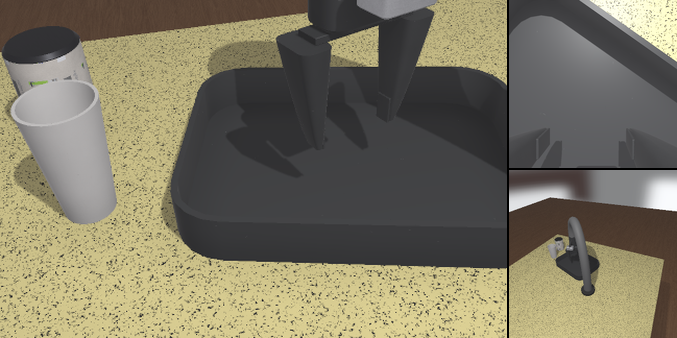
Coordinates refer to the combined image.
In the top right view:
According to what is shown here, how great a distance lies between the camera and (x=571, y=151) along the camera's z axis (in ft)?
0.60

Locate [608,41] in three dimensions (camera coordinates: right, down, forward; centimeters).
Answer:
(2.0, -5.3, 18.2)

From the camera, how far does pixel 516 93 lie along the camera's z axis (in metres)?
0.19

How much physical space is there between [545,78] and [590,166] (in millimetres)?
122

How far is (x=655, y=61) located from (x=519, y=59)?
16.1 centimetres

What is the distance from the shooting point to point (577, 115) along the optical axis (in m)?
0.18

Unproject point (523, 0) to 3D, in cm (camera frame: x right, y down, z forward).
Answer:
(-8.3, -10.0, 17.9)

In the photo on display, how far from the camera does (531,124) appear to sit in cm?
18.5

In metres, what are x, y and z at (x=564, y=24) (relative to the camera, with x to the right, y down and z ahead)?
(-0.036, -0.075, 0.185)

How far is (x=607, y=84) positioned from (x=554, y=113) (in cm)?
7.5

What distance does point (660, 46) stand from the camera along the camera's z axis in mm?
182

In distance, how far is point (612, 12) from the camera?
18.5 cm

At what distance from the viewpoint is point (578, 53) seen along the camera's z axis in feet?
0.60

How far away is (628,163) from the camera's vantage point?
0.18 metres

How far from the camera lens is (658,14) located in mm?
183
